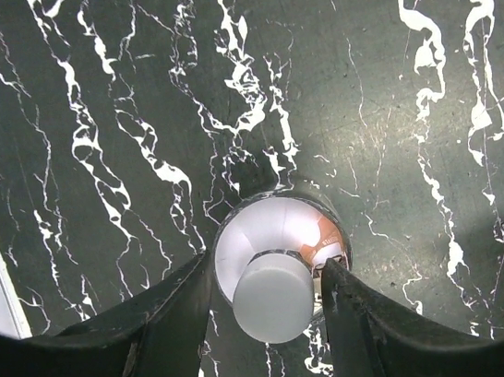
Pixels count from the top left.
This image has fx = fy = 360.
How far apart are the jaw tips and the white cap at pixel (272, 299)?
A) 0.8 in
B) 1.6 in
A) 0.8 in

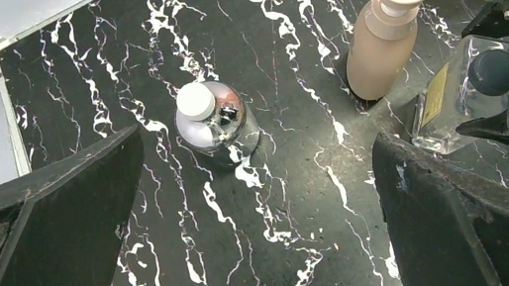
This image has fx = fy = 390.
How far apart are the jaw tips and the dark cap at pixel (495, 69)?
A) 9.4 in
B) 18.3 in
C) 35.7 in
A) 9.4 in

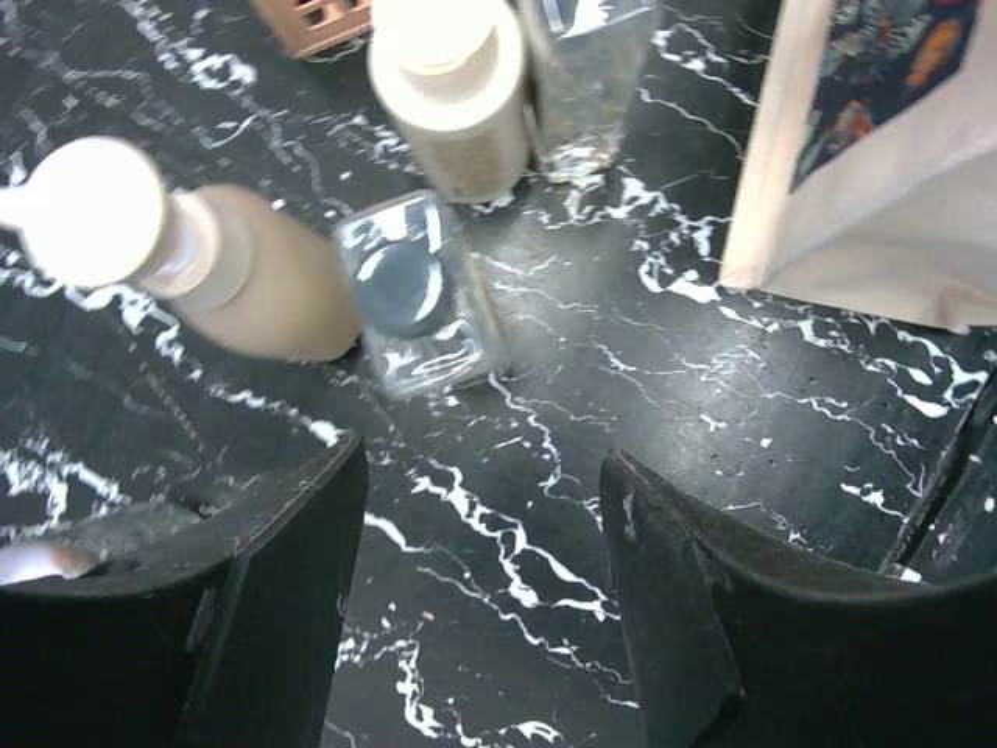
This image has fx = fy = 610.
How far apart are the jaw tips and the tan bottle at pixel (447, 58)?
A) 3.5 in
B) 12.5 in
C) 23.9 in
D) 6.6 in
D) 6.6 in

